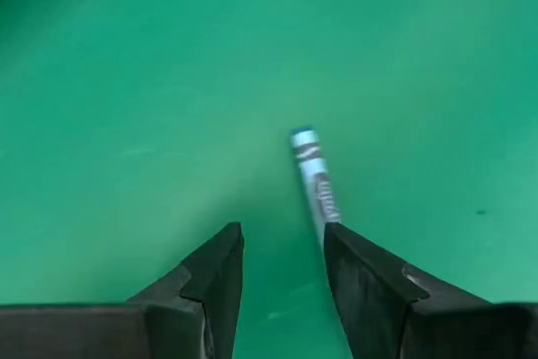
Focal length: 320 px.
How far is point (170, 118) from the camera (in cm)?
13.2
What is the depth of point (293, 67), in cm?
14.1
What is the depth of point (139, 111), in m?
0.131
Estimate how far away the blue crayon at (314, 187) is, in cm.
13.0
